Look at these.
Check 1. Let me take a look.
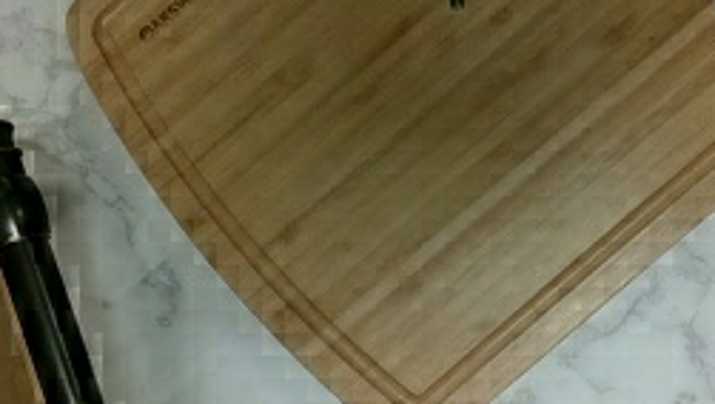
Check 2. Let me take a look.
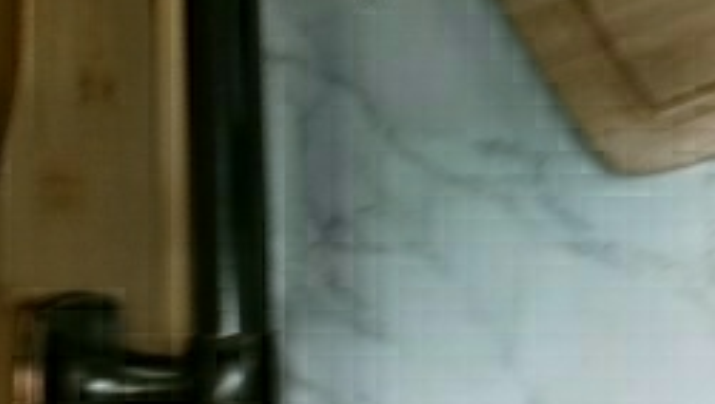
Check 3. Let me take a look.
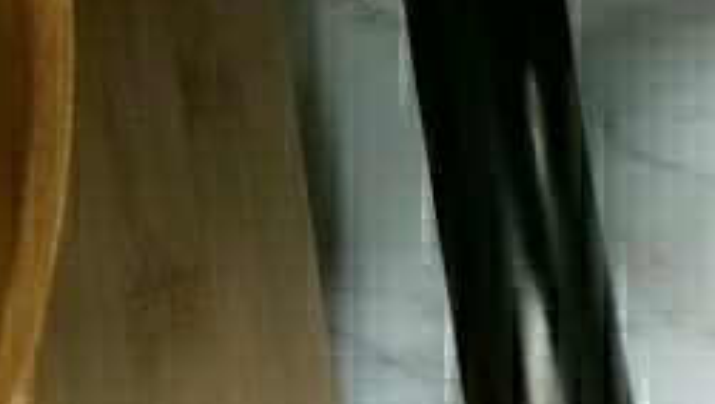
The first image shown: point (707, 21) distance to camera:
16 inches.
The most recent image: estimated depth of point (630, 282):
8 inches.
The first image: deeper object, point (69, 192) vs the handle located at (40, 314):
Point (69, 192).
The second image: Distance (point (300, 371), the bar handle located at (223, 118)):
5 inches.
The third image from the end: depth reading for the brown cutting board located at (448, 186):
17 inches.
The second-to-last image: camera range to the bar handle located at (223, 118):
10 inches.
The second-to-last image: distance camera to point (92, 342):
10 inches.
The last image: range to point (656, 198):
7 inches.
